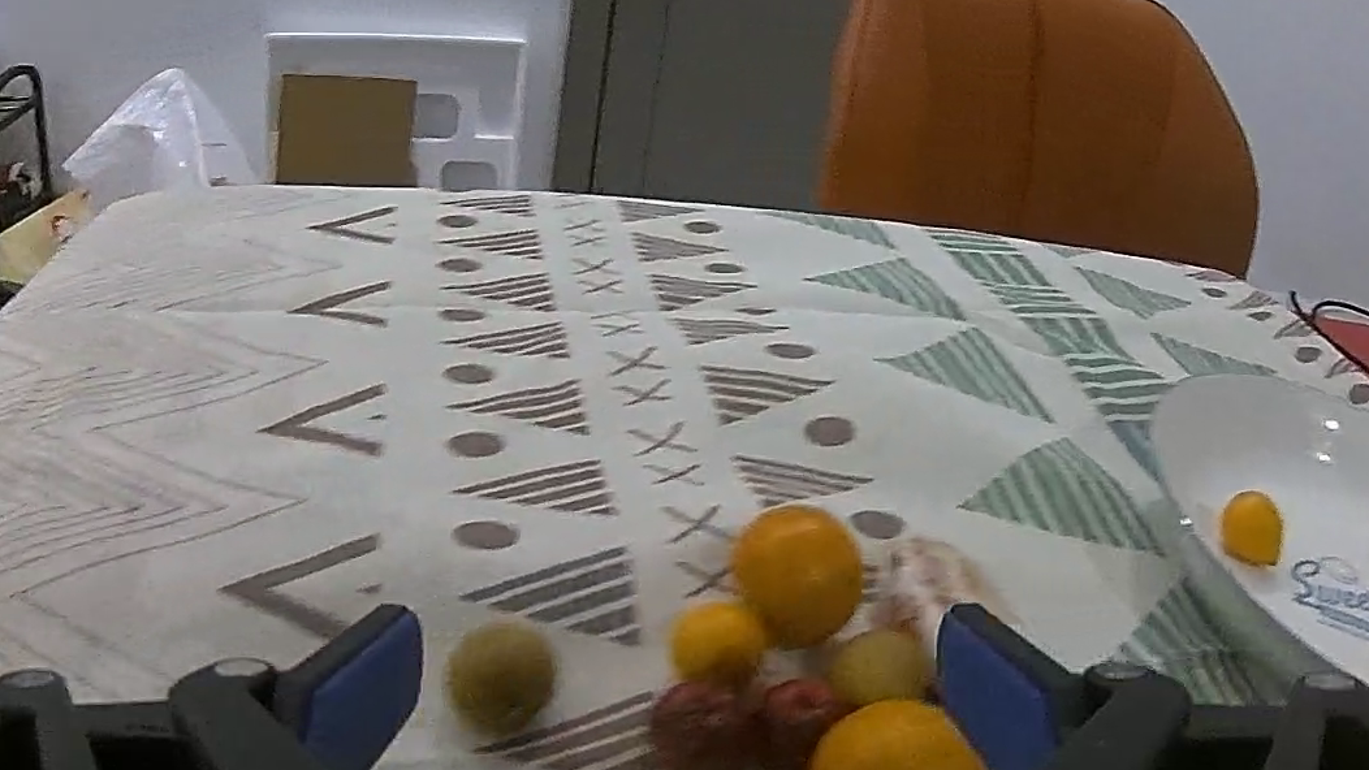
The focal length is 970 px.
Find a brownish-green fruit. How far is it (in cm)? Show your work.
Position in the image: (502, 669)
Opposite edges: (462, 637), (538, 713)
Span in the image = √((538 − 462)² + (713 − 637)²) = 107 px
Physical span ≈ 2.5 cm
Depth = focal length × physical span ÷ span in the image = 970 × 2.5 ÷ 107 = 22.7 cm
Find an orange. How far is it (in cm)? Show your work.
Position in the image: (793, 563)
Opposite edges: (756, 517), (845, 624)
Span in the image = √((845 − 756)² + (624 − 517)²) = 139 px
Physical span ≈ 3.8 cm
Depth = focal length × physical span ÷ span in the image = 970 × 3.8 ÷ 139 = 26.5 cm
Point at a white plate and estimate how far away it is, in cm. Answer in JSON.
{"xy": [1348, 487], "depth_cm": 35.5}
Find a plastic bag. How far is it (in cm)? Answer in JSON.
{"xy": [171, 141], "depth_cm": 136.4}
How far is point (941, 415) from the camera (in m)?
0.367
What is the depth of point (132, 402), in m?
0.306
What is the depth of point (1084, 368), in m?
0.426
